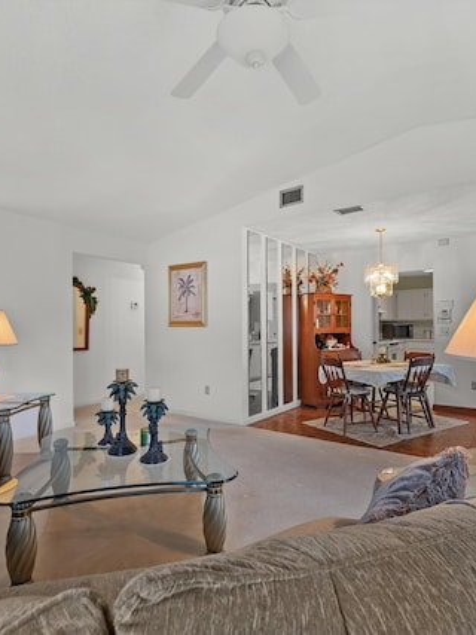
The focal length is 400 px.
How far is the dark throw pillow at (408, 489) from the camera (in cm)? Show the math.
Edge pixels: (360, 520), (466, 450)
Physical size: about 32.3 cm
Size in the image = sqrt((466 - 360)^2 + (520 - 450)^2) = 127 px
Distance from the camera = focal length * physical size / size in the image = 400 * 32.3 / 127 = 101.7 cm
